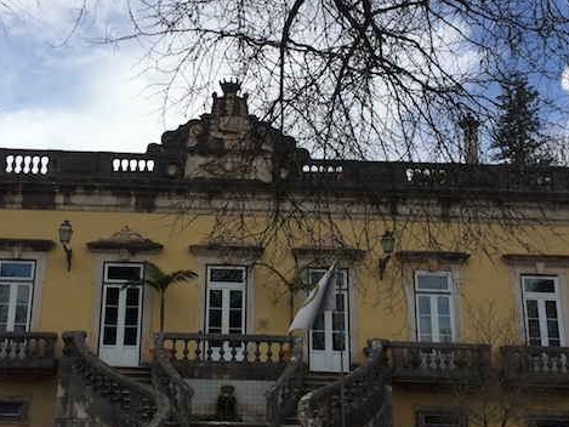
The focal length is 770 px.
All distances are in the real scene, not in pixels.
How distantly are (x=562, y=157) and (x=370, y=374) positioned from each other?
1099 cm

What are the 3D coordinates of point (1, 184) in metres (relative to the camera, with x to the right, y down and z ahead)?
(-7.37, -0.74, 19.53)

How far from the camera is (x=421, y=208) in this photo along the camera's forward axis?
24.2 ft

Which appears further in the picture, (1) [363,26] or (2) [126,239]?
(2) [126,239]

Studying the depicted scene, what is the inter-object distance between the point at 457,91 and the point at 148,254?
1449 cm

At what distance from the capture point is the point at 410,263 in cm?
1940

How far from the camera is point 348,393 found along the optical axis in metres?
15.9

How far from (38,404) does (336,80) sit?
14.7 metres

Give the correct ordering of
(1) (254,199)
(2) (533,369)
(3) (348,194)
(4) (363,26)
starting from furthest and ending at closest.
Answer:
(2) (533,369)
(1) (254,199)
(3) (348,194)
(4) (363,26)

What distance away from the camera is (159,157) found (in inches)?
795

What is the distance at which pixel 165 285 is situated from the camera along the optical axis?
1880 centimetres

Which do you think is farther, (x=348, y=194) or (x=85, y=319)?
(x=85, y=319)

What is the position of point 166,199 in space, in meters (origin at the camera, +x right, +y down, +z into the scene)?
(-3.10, -0.37, 19.98)

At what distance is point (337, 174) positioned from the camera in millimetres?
7143

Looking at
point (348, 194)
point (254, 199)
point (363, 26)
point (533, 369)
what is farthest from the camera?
point (533, 369)

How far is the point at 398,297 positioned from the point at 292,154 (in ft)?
44.3

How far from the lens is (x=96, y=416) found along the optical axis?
49.8 ft

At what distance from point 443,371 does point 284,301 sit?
165 inches

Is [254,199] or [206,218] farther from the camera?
[206,218]

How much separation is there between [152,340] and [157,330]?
0.27m

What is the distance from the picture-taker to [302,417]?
1401cm

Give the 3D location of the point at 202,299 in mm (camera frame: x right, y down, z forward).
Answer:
(-2103, 2178, 19387)

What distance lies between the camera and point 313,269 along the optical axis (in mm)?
19484
